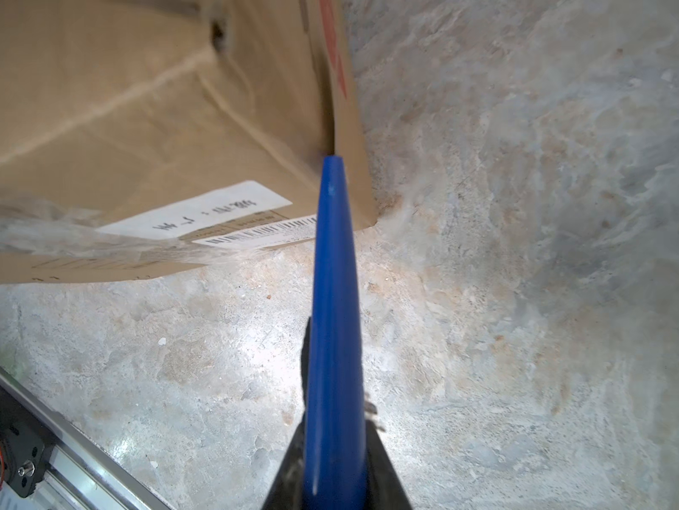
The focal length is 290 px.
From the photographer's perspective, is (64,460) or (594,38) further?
(64,460)

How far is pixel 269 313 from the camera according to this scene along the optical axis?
238 millimetres

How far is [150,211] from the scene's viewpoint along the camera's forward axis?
0.313 ft

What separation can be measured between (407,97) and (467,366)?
0.190 metres

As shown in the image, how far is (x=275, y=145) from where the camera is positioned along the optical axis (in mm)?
77

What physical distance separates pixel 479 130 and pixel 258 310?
0.213 meters

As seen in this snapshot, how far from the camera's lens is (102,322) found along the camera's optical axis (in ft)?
0.907

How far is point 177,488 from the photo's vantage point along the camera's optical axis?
24.8 centimetres

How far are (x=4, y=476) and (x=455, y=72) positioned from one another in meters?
0.553

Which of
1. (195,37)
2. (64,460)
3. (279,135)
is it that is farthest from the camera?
(64,460)

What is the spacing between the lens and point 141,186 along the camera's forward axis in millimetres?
79

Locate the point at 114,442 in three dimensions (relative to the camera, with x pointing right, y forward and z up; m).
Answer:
(-0.227, 0.267, -0.176)

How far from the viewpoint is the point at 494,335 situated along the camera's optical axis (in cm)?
20.2

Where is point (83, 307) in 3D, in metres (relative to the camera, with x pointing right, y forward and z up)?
(-0.265, 0.282, -0.050)

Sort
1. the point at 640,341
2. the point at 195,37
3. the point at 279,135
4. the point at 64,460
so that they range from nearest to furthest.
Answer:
the point at 195,37 → the point at 279,135 → the point at 640,341 → the point at 64,460

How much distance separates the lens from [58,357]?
28.7cm

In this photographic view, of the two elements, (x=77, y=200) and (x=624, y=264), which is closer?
(x=77, y=200)

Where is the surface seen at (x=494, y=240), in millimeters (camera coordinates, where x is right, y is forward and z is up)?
(108, 206, 8)

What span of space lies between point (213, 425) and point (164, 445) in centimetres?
5.9

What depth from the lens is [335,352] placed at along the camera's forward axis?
0.064 m

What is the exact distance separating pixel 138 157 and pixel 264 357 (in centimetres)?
20.0

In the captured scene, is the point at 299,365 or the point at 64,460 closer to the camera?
the point at 299,365

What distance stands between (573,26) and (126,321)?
1.374 feet
